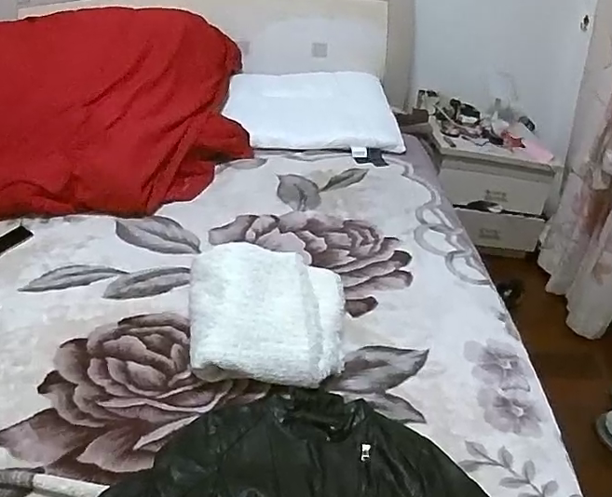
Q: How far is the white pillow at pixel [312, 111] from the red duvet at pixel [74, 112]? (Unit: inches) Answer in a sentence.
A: The estimated distance from the red duvet at pixel [74, 112] to the white pillow at pixel [312, 111] is 28.6 inches.
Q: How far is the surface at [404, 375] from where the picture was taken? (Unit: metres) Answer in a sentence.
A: From the viewpoint of this photo, the surface at [404, 375] is 1.046 metres away.
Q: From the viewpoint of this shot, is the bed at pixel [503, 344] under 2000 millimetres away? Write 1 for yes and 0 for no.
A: 1
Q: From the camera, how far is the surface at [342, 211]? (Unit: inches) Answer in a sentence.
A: Looking through the camera, the surface at [342, 211] is about 59.3 inches away.
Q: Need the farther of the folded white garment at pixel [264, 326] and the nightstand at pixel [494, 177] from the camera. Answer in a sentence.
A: Given the folded white garment at pixel [264, 326] and the nightstand at pixel [494, 177], the farther one from the lens is the nightstand.
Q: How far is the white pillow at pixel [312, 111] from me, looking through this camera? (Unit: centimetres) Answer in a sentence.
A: The camera sees the white pillow at pixel [312, 111] at a depth of 178.1 centimetres.
